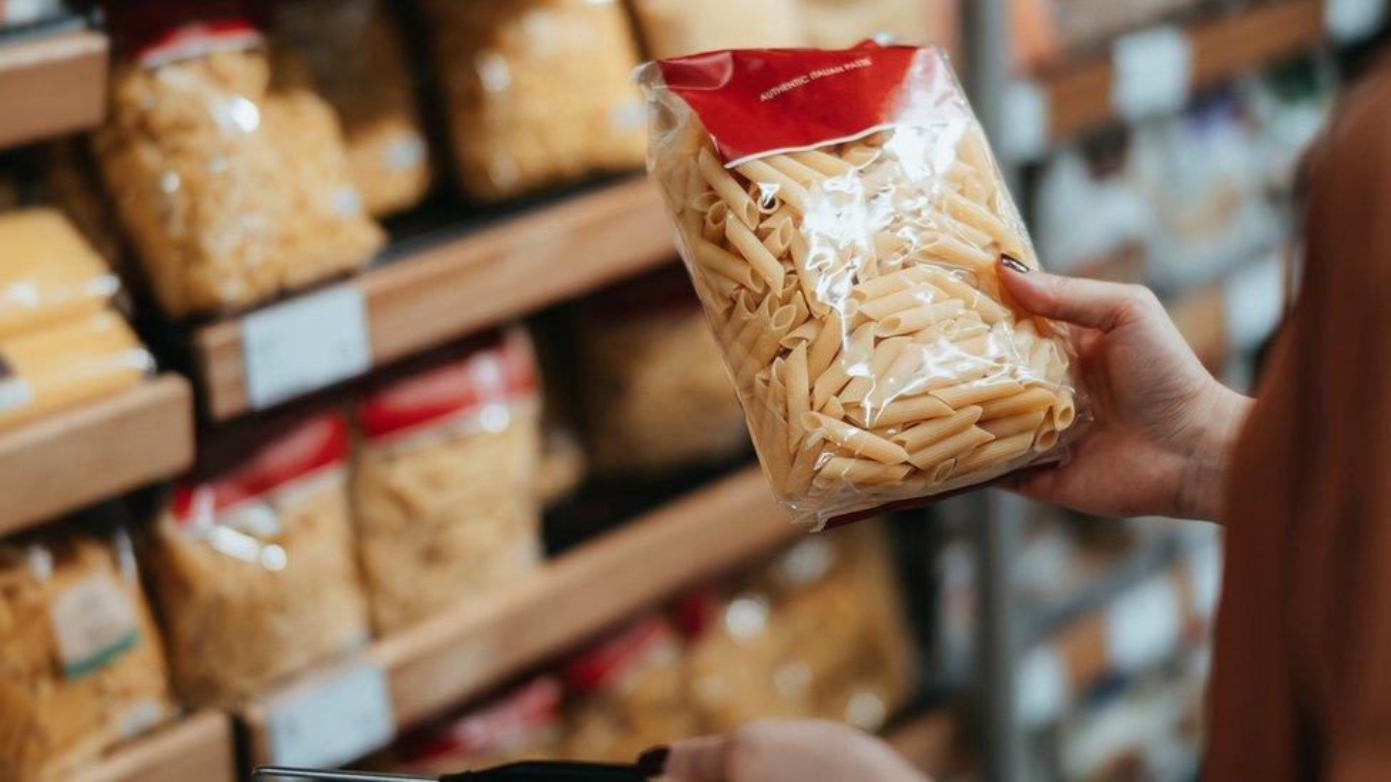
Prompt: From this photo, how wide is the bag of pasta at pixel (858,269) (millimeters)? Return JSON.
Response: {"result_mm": 139}

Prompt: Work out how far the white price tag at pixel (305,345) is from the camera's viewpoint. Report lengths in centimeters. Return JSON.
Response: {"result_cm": 127.9}

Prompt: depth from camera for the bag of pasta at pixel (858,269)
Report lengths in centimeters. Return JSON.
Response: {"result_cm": 101.7}

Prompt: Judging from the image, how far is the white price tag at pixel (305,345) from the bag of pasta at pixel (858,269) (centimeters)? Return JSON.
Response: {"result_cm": 38.6}

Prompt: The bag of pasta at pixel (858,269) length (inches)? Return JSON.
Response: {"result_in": 8.3}

